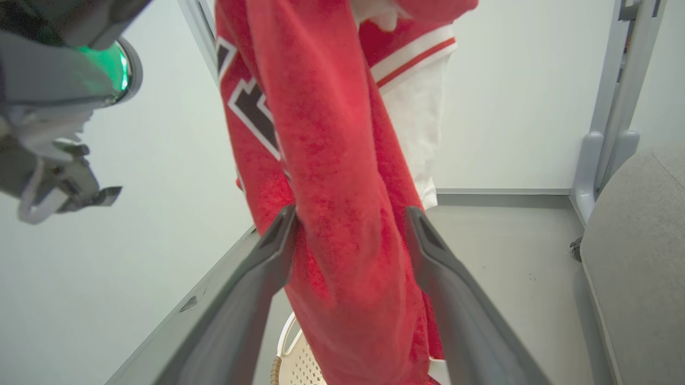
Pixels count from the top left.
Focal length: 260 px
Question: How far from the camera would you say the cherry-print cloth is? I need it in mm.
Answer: No cherry-print cloth in this image.

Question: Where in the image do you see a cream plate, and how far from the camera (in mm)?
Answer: Not in view.

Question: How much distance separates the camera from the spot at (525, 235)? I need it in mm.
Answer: 656 mm.

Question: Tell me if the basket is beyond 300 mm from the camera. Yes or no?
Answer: Yes.

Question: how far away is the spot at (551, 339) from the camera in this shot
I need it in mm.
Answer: 450 mm.

